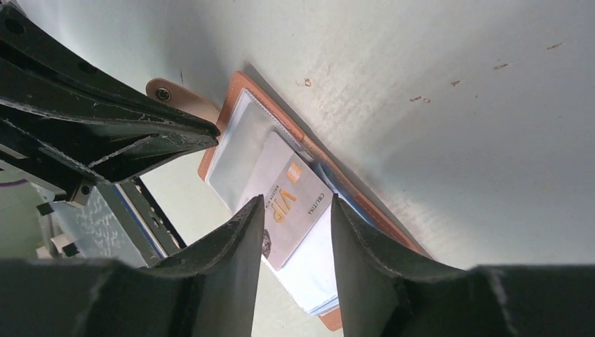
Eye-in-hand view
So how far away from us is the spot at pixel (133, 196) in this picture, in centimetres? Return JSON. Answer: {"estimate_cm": 36.6}
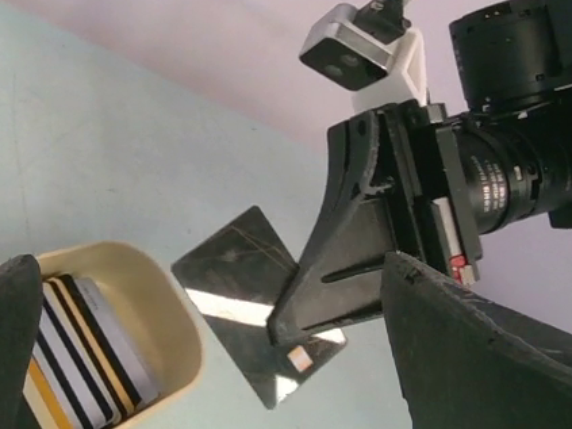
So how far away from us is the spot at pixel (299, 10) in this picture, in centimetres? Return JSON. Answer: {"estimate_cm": 62.8}
